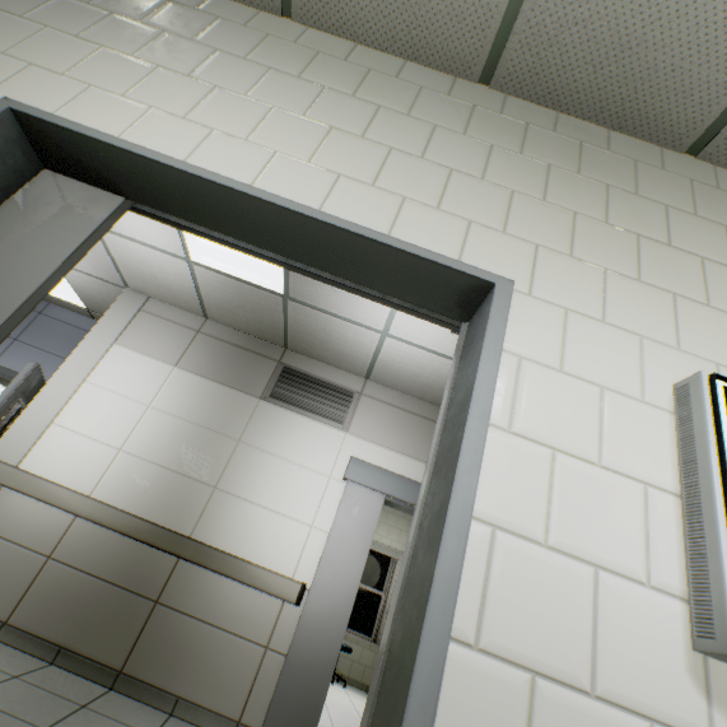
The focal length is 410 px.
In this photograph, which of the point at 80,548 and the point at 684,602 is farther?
the point at 80,548

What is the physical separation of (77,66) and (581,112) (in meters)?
2.14

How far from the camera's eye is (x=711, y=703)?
34.7 inches

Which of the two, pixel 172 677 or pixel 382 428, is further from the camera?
pixel 382 428

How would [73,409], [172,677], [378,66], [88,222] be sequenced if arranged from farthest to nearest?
[73,409], [172,677], [378,66], [88,222]

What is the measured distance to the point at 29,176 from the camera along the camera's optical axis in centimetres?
151

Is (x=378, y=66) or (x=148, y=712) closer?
(x=378, y=66)

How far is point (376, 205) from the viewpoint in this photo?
1431 mm

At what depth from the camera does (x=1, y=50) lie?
1501mm

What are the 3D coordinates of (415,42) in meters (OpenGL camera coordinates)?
(0.24, 1.48, -1.87)

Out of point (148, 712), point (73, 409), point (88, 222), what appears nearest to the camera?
point (88, 222)

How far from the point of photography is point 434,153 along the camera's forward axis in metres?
1.63

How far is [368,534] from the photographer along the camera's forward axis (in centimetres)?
385

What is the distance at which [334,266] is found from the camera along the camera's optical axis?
150cm

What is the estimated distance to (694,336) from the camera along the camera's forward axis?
4.53ft

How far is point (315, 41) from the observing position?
1895 millimetres

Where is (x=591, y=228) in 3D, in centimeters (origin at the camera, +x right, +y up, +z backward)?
(86, 51, -156)

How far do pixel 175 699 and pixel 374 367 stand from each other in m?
3.26

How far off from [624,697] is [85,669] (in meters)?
3.88

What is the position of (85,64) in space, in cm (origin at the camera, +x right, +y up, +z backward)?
(-108, 117, -154)

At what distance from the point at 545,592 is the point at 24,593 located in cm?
418

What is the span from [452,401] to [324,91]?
1413mm

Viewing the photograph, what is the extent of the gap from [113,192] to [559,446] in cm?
179
